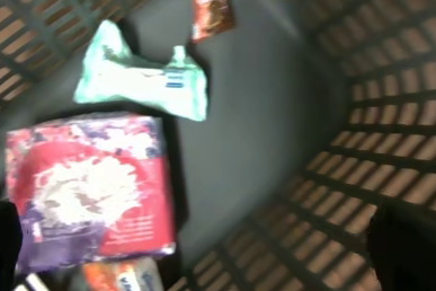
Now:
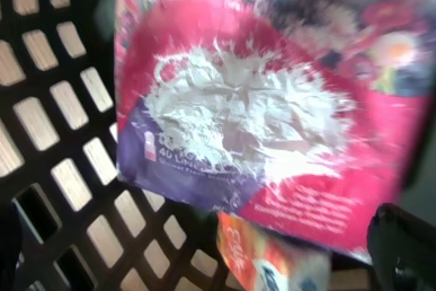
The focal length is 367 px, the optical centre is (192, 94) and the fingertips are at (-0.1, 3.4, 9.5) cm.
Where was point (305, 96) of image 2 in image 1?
[112, 170]
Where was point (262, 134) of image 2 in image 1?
[98, 195]
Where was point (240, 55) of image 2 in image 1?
[79, 161]
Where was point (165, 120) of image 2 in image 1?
[47, 202]
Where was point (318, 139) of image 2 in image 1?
[124, 188]
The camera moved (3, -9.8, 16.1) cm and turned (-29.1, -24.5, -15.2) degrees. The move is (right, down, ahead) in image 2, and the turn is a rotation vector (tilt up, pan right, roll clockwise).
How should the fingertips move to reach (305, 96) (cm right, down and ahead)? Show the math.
Match in image 1: (112, 170)
Lens distortion: small
With the camera's turn undone = (112, 170) rotated by (29.1, 24.5, 15.2) degrees = (282, -25)
Disparity in y = -25 - 96 = -121 px
Pixels from centre = -25 - 94 = -119 px
Depth = (focal length * move down - pixels from centre * move ahead) / disparity = (367 * (-9.8) - (-119) * 16.1) / (-121) = (-3596.6 - (-1915.9)) / (-121) = -1680.7 / (-121) = 13.9 cm
Right of the camera = (x - centre x) * depth / focal length = (305 - 192) * 13.9 / 367 = 4.3 cm
Down from the camera = (y - centre y) * depth / focal length = (96 - 94) * 13.9 / 367 = 0.1 cm
From the fingertips = (right, down, depth) - fingertips = (4.3, 0.1, 13.9) - (-0.1, 3.4, 9.5) = (4.4, -3.3, 4.4) cm
If I closed now, would that point be between the fingertips? no
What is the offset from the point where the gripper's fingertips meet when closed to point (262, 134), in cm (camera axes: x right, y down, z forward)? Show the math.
Match in image 1: (98, 195)
Lens distortion: small
With the camera's turn undone = (98, 195) rotated by (29.1, 24.5, 15.2) degrees = (262, -3)
Disparity in y = -3 - 134 = -137 px
Pixels from centre = -3 - 94 = -97 px
Depth = (focal length * move down - pixels from centre * move ahead) / disparity = (367 * (-9.8) - (-97) * 16.1) / (-137) = (-3596.6 - (-1561.7)) / (-137) = -2034.9 / (-137) = 14.9 cm
Right of the camera = (x - centre x) * depth / focal length = (262 - 192) * 14.9 / 367 = 2.8 cm
Down from the camera = (y - centre y) * depth / focal length = (134 - 94) * 14.9 / 367 = 1.6 cm
From the fingertips = (right, down, depth) - fingertips = (2.8, 1.6, 14.9) - (-0.1, 3.4, 9.5) = (2.9, -1.8, 5.4) cm
If I closed now, would that point be between the fingertips? no
